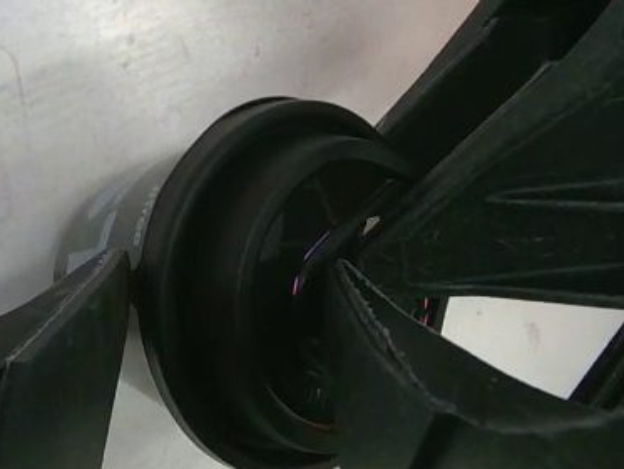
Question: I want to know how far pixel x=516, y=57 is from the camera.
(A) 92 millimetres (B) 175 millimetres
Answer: B

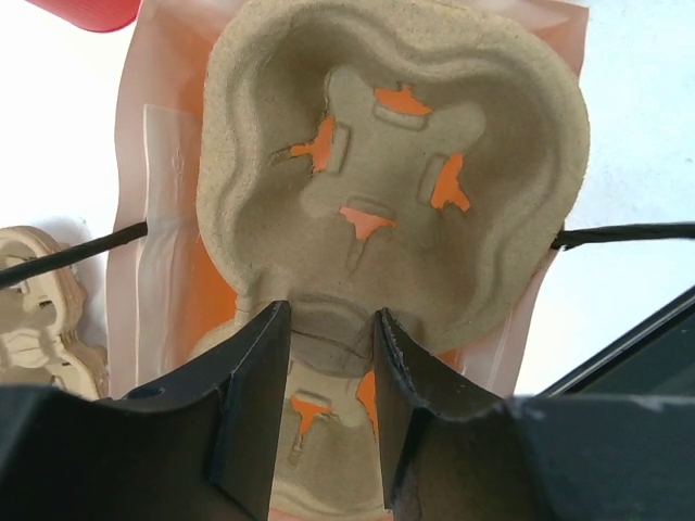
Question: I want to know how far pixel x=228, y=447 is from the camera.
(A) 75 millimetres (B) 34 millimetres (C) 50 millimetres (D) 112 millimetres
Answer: A

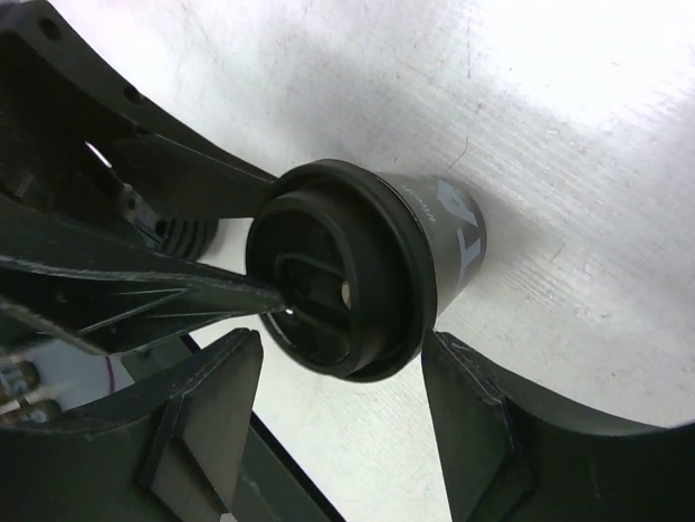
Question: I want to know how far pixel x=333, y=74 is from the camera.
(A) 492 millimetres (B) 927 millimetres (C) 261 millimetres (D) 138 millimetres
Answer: C

